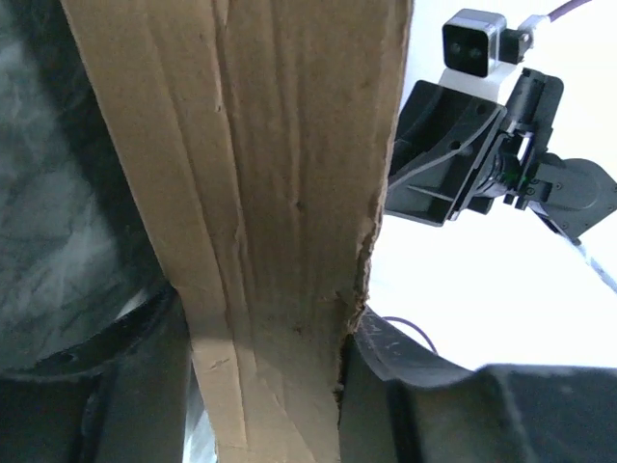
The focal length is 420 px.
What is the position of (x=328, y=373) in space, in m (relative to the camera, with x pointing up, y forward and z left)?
(-0.042, 0.123, -0.006)

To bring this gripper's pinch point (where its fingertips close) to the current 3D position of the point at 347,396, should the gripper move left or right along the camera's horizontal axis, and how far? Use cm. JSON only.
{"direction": "right", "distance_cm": 2.5}

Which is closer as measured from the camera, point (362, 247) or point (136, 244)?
point (362, 247)

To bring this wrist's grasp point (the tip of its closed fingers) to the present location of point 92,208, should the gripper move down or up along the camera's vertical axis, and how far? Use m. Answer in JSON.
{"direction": "up", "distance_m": 0.025}

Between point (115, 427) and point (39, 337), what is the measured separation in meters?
0.057

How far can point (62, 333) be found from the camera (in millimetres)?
116

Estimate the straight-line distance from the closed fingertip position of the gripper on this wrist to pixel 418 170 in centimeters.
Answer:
19.3

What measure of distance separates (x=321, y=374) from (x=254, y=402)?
0.112 ft

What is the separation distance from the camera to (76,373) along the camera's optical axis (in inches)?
2.31

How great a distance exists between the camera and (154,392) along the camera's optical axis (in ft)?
0.291

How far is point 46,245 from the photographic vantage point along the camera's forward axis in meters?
0.106

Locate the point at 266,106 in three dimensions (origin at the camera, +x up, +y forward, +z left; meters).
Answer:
(0.024, 0.079, 0.008)

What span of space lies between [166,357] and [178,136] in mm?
52

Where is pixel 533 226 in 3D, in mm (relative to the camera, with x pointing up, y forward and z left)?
(8, 650, -341)

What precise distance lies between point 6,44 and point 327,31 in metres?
0.072

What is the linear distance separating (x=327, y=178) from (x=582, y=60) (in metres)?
0.640

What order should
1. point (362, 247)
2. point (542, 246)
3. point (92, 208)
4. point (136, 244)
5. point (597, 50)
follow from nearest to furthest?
point (362, 247) → point (92, 208) → point (136, 244) → point (597, 50) → point (542, 246)

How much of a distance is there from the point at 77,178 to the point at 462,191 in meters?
0.298

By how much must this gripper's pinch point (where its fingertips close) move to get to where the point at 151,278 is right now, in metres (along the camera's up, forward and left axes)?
(0.001, 0.007, 0.045)

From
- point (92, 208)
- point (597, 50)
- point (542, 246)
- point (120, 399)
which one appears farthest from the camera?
point (542, 246)

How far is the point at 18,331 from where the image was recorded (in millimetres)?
101

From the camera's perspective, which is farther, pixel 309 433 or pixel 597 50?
pixel 597 50

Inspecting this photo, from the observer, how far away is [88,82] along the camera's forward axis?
0.362 ft

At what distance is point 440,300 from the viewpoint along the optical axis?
73.2 cm

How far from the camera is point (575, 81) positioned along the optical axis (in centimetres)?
57.9

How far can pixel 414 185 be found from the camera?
31.8 cm
